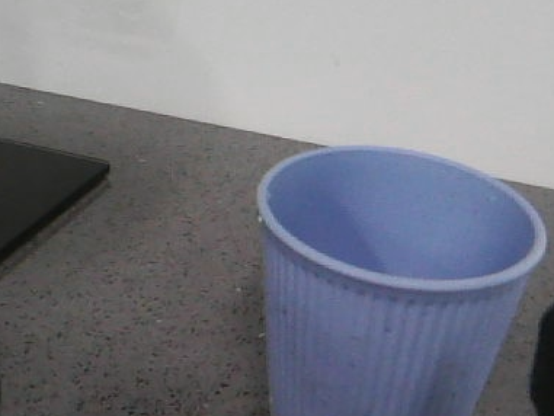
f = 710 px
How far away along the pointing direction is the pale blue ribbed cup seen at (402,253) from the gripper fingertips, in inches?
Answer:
roughly 4.6 inches
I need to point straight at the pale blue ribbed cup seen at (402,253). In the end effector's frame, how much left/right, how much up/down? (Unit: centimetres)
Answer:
right by 4.4 centimetres, then down by 4.2 centimetres
